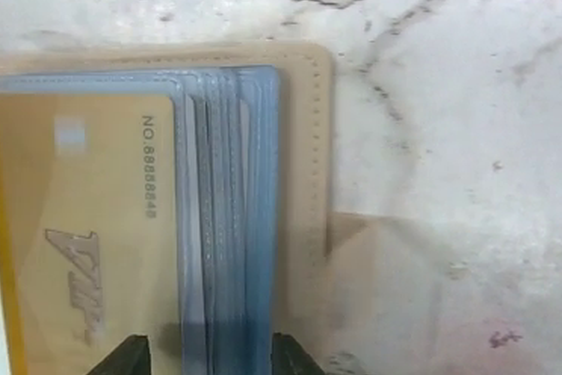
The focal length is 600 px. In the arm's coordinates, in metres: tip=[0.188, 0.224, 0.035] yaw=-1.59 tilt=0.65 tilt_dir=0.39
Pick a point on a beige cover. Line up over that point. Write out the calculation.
Beige cover: pixel (305, 65)
Going straight down, the gripper lands at: (225, 331)
Gap right in the picture ≈ 0.020 m
Gap up in the picture ≈ 0.068 m
Picture right, in the arm's axes = (cos(yaw), sin(yaw)) = (cos(-1.59), sin(-1.59)) = (-0.019, -1.000)
Picture up, in the arm's axes = (-sin(yaw), cos(yaw)) = (1.000, -0.019)
Move = gap right * picture right + gap up * picture up = 0.020 * (-0.019, -1.000) + 0.068 * (1.000, -0.019) = (0.068, -0.021) m
Goal = tip + move = (0.188, 0.224) + (0.068, -0.021) = (0.256, 0.203) m
Length of the move = sqrt(0.068^2 + (-0.021)^2) = 0.071 m
Lined up to begin with (within 0.02 m)? 0.071 >= 0.02, so no
